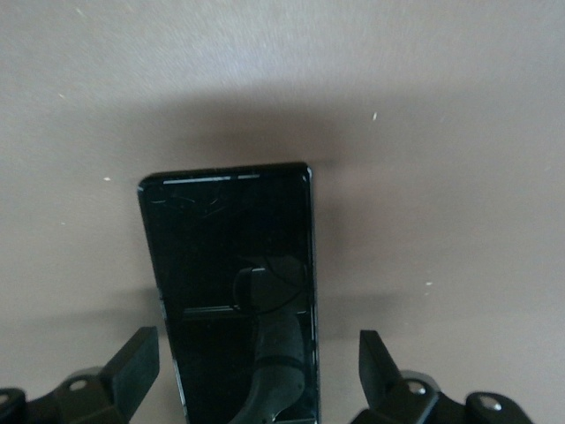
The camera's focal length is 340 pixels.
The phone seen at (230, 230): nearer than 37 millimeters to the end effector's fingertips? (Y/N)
N

